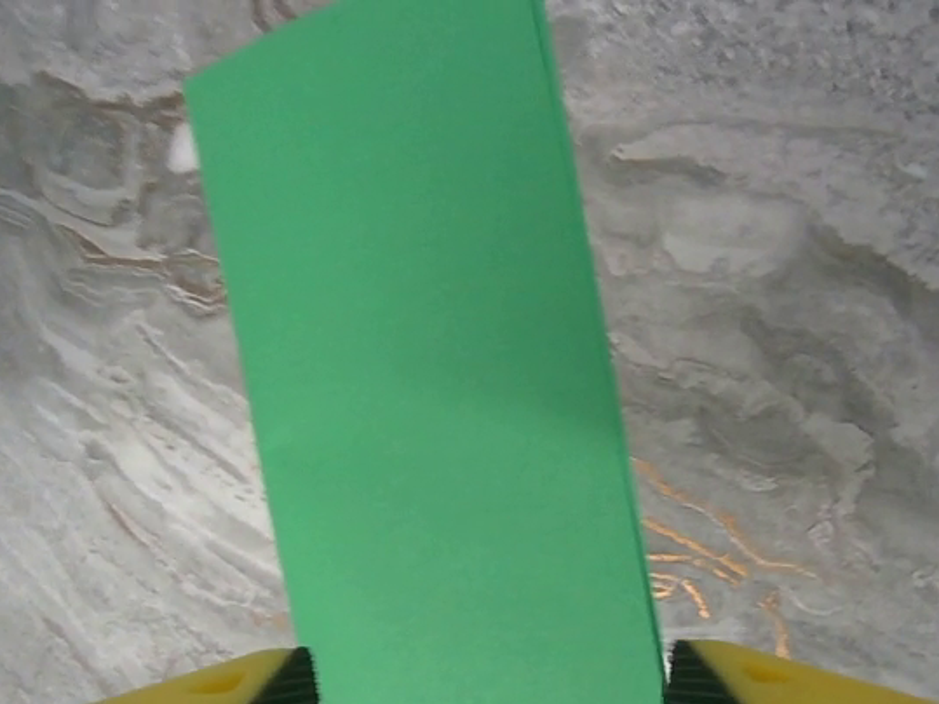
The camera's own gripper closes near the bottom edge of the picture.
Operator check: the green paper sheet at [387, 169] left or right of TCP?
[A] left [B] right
[A] left

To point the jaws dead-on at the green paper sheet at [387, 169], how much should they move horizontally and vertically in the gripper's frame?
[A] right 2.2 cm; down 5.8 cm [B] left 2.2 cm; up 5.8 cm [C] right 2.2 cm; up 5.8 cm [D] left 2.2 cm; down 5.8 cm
[B] left 2.2 cm; up 5.8 cm

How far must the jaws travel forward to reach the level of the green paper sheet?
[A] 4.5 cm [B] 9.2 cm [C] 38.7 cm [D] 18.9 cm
[B] 9.2 cm

